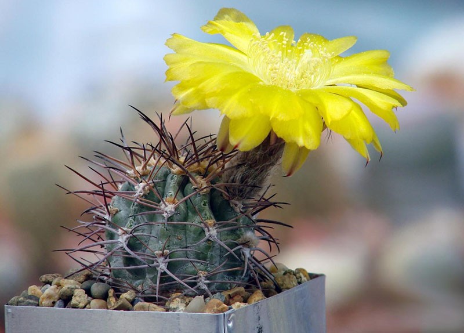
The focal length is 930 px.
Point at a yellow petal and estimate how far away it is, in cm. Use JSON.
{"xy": [369, 82], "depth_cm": 22.6}
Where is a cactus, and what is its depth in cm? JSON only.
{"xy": [173, 221], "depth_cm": 23.0}
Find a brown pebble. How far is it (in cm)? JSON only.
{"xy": [148, 307], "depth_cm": 22.1}
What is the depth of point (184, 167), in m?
0.23
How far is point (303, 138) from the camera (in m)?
0.21
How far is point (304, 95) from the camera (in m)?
0.22
